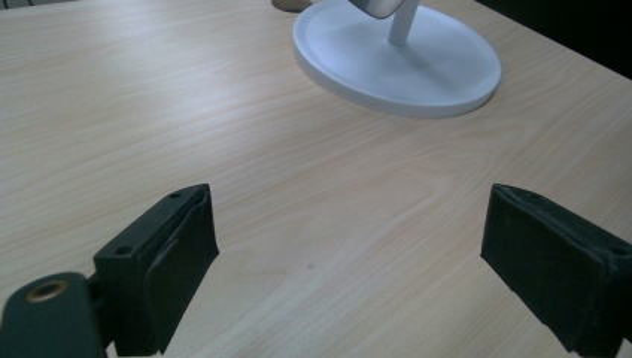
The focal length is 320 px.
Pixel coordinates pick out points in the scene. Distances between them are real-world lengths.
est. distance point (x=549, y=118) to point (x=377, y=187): 19.1 centimetres
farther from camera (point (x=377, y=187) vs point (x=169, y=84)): point (x=169, y=84)
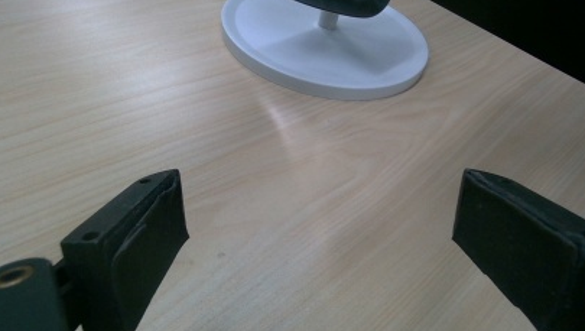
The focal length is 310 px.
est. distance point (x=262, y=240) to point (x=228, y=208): 2.7 centimetres
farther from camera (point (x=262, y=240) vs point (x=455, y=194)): point (x=455, y=194)
